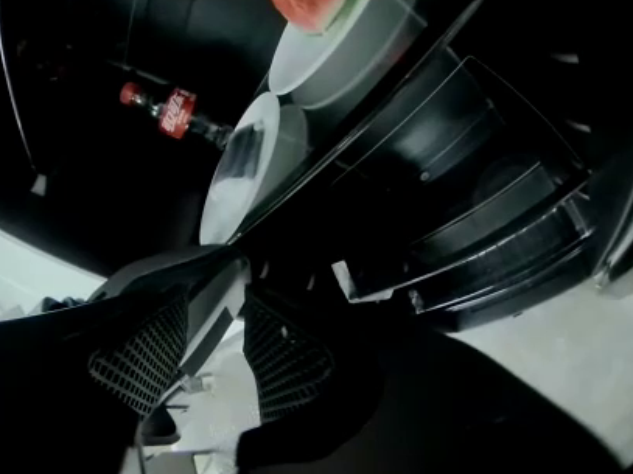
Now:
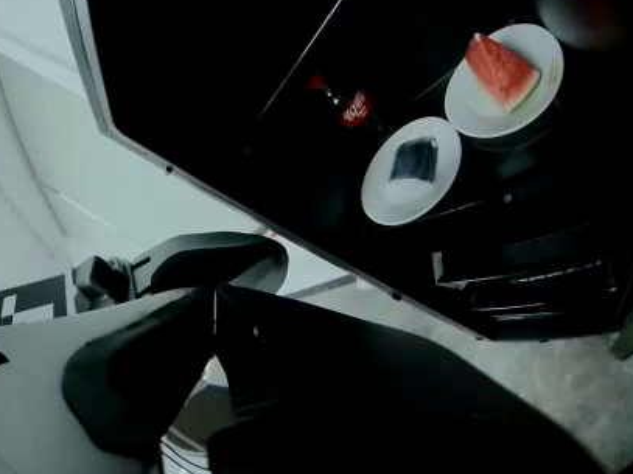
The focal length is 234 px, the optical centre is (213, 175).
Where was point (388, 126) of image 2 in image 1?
[226, 127]
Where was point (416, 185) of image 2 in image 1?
[234, 187]
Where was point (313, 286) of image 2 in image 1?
hidden
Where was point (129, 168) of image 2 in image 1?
hidden
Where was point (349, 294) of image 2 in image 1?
hidden
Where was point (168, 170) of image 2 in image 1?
out of view
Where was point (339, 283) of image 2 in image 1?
hidden
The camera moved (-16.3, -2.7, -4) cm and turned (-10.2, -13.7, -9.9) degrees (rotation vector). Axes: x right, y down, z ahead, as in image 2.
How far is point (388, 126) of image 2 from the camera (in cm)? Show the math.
Match in image 1: (226, 127)
Lens distortion: too large to triangulate
Estimated depth ~ 29.2 cm
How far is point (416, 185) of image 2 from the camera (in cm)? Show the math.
Match in image 1: (234, 187)
Lens distortion: too large to triangulate
Estimated depth ~ 21.0 cm
